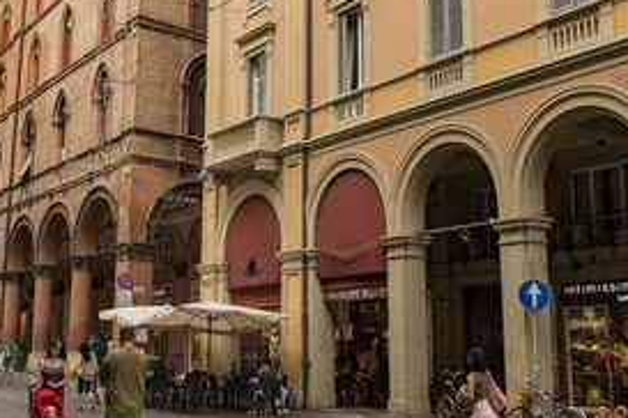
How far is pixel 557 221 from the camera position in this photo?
66.0 ft

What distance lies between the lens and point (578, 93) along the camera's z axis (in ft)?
50.1

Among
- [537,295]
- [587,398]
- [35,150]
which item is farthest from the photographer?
[35,150]

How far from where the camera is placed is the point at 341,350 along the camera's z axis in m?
22.7

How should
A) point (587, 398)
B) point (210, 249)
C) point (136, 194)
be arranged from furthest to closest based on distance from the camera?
point (136, 194), point (210, 249), point (587, 398)

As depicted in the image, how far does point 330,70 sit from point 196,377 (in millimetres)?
7577

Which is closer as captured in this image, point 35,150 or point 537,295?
point 537,295

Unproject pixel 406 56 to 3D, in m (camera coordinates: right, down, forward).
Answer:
(1.90, -3.19, 18.96)

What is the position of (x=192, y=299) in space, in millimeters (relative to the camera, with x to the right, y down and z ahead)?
(-4248, 3131, 31776)

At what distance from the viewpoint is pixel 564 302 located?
1960cm

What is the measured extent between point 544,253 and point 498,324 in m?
5.43

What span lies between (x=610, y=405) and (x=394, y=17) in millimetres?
8939

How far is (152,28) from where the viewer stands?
98.9 feet

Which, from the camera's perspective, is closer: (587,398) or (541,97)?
(541,97)

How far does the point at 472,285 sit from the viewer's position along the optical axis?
2218cm

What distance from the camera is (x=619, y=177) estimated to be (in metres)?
19.1

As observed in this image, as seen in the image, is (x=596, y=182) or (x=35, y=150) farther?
(x=35, y=150)

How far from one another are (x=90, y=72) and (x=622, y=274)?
21.2m

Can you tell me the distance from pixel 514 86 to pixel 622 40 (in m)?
2.34

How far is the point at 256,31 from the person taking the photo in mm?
23321

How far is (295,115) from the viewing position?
71.4 feet

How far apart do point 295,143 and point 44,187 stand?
676 inches

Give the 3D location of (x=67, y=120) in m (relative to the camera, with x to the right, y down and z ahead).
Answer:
(-9.47, -3.41, 34.59)
